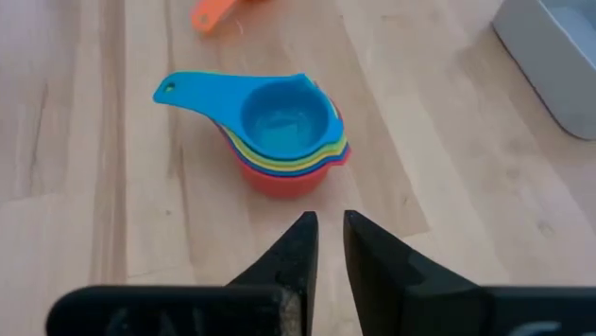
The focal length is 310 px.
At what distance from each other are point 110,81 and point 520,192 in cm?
39.2

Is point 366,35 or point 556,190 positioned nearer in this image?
point 556,190

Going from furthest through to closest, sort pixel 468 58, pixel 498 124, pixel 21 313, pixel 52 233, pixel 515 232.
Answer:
pixel 468 58, pixel 498 124, pixel 515 232, pixel 52 233, pixel 21 313

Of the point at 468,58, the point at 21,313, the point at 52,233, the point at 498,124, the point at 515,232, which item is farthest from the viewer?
the point at 468,58

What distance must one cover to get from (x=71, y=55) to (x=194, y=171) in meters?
0.18

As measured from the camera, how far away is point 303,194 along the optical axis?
25.3 centimetres

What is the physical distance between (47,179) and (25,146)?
41mm

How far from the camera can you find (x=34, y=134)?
0.27 metres

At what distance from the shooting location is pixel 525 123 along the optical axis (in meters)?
0.30

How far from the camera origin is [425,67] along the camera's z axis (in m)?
0.33

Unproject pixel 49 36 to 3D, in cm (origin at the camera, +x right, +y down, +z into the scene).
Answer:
(-25.4, -13.4, 31.3)

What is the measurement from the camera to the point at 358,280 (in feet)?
0.28

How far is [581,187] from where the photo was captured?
0.27 metres

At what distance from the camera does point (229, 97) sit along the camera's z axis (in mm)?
213

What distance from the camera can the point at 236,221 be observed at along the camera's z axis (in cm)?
24.3

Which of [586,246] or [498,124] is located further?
[498,124]

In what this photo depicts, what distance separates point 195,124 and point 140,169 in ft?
0.20

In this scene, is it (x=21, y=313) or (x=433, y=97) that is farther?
(x=433, y=97)

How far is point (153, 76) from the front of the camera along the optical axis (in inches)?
11.79

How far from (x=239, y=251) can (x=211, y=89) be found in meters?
0.12

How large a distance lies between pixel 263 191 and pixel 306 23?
0.21 metres

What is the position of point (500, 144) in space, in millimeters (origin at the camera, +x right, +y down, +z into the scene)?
(192, -22, 289)

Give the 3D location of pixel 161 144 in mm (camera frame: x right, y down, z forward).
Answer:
(-119, -20, 268)
